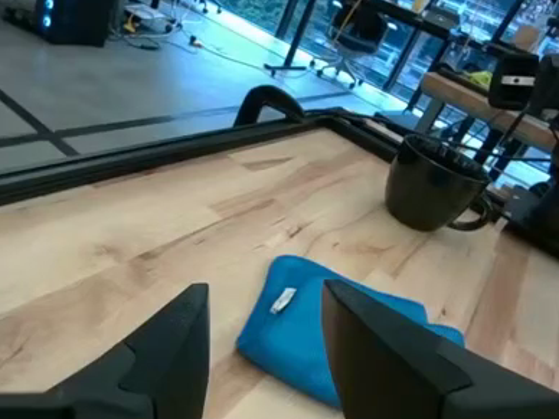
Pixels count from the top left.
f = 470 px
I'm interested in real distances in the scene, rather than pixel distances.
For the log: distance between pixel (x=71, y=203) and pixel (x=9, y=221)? Close to 5.7 cm.
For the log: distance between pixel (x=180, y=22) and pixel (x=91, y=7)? Close to 179.0 cm.
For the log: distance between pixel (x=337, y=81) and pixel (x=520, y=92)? Close to 461.6 cm.
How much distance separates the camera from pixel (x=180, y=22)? About 496.0 cm.
